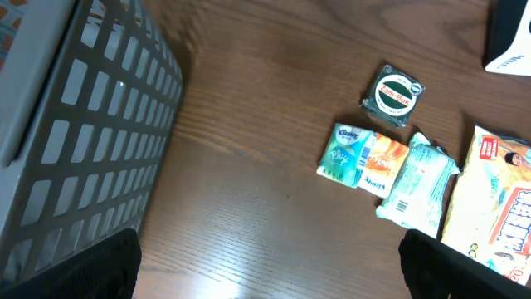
Q1. the small green packet near (395,92) how wide
Measure in cm. Round it.
A1. 6

